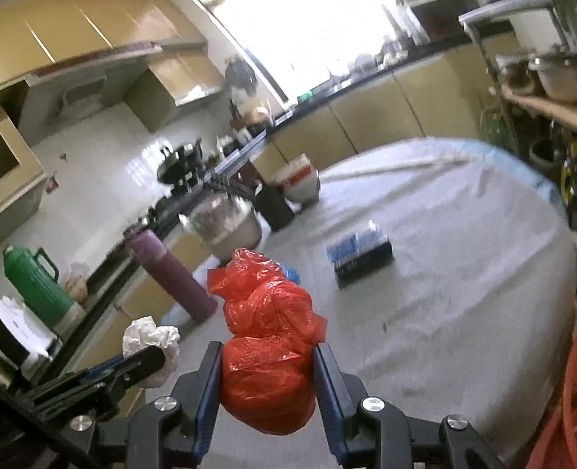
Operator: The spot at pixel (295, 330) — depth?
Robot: 4.5 in.
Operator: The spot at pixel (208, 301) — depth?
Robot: 22.6 in.
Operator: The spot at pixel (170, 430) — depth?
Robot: 2.4 in.
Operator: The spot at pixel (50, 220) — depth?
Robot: 39.5 in.
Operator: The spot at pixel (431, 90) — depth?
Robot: 51.6 in.
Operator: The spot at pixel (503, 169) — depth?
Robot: 14.6 in.
